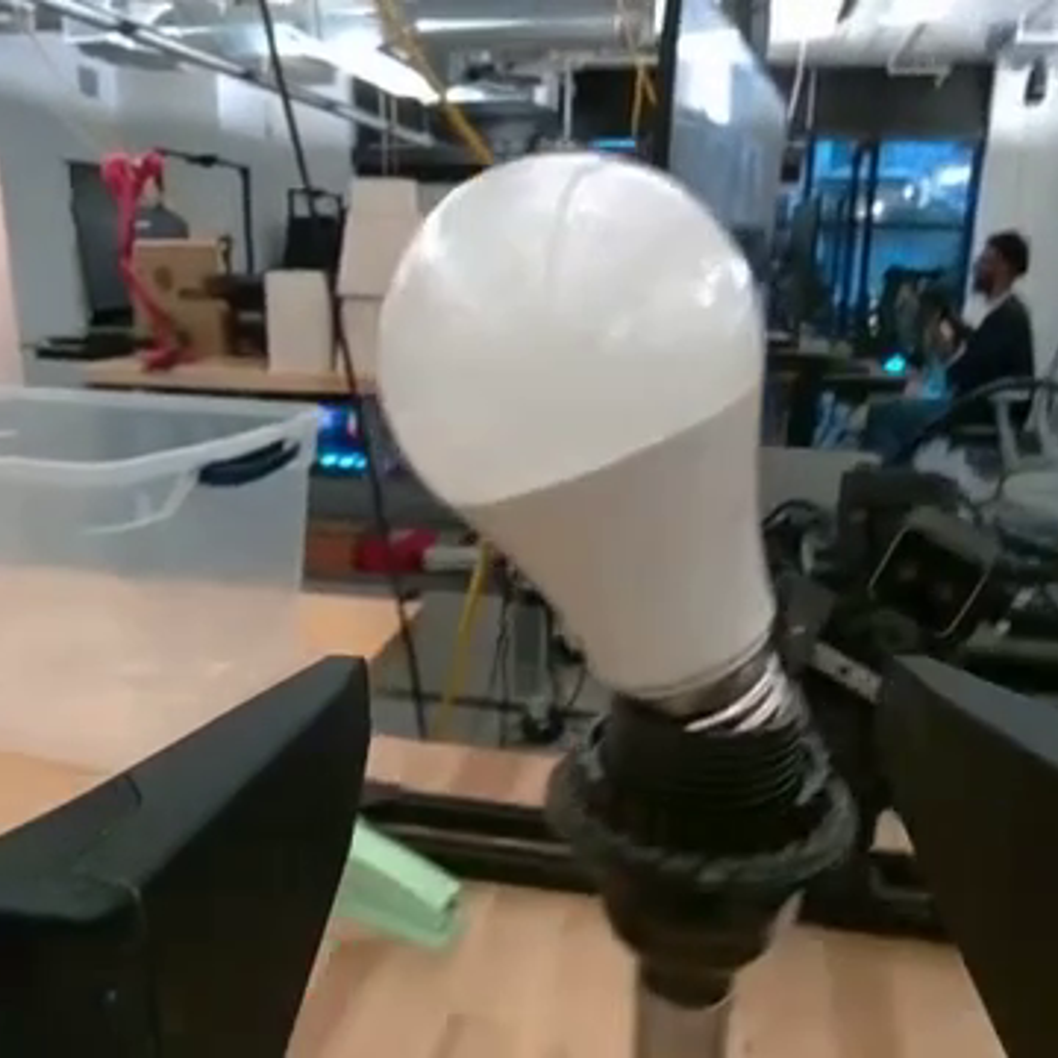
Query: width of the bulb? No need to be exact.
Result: Best guess: 54 mm.
